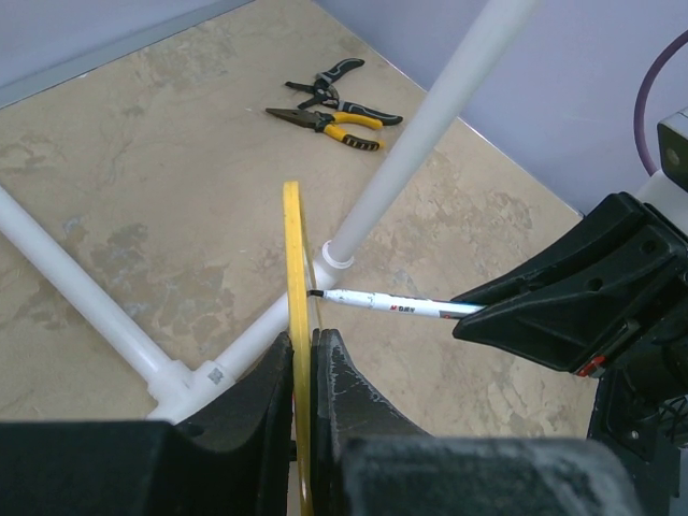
1. I need the distance between the fingertips and the marker at (448, 312). Reply in plain English.
Straight-line range from the fingertips to the marker at (448, 312): 144 millimeters.
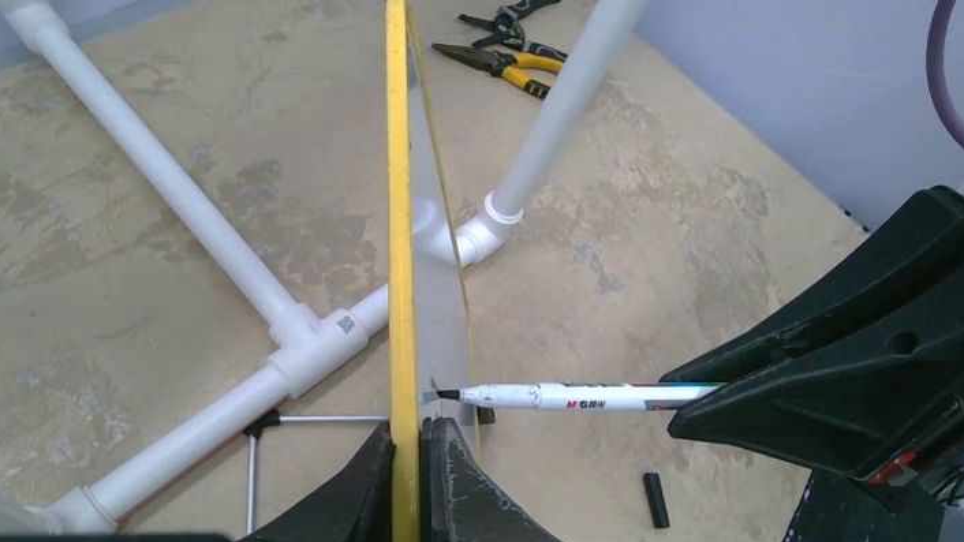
2. I need the distance between the fingertips and the marker at (549, 395). Reply in plain English.
Straight-line range from the fingertips to the marker at (549, 395): 81 millimeters.
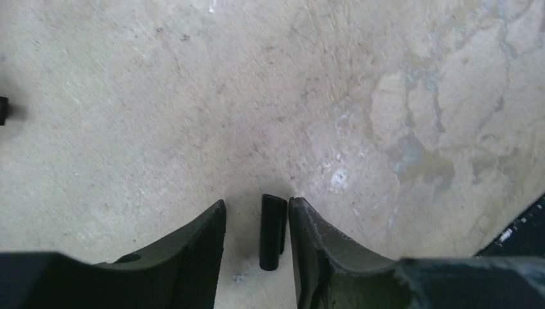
3. I need the distance between the fingertips and the short black cylinder at (273, 204). Reply in plain English.
Straight-line range from the fingertips to the short black cylinder at (273, 204): 7 millimeters.
